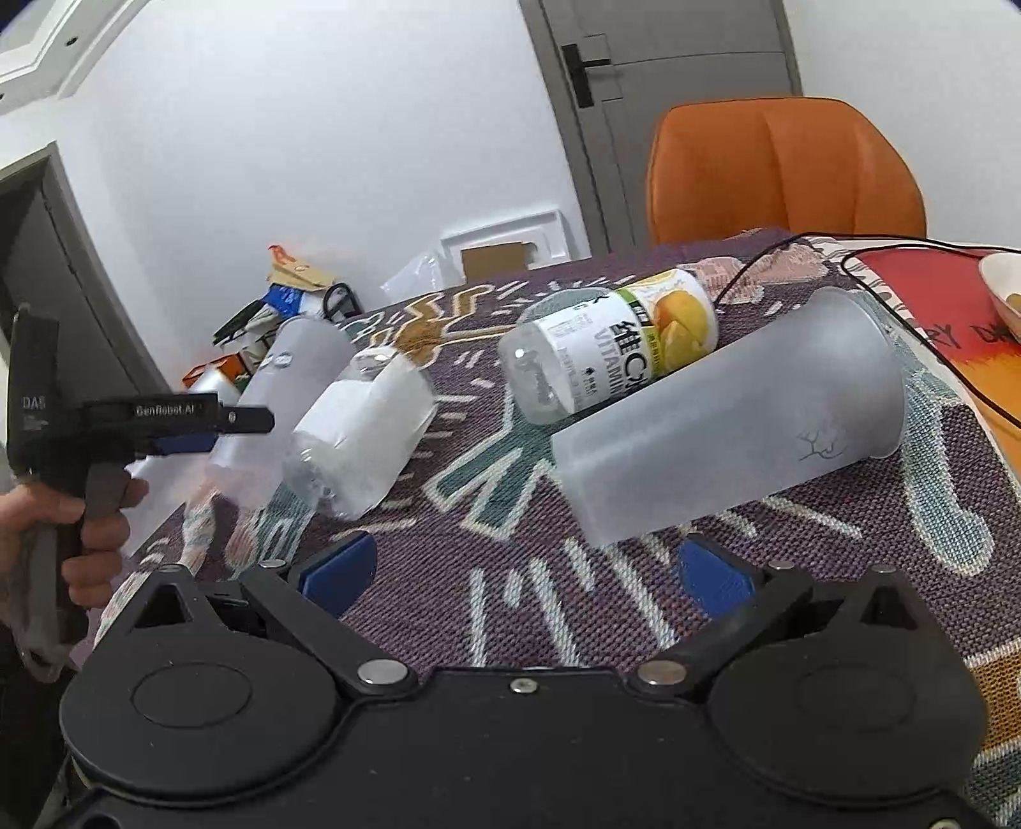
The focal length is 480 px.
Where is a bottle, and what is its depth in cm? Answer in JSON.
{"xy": [593, 352], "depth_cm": 26.3}
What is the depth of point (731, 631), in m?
0.065
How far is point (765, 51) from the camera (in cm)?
106.5
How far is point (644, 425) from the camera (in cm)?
19.3
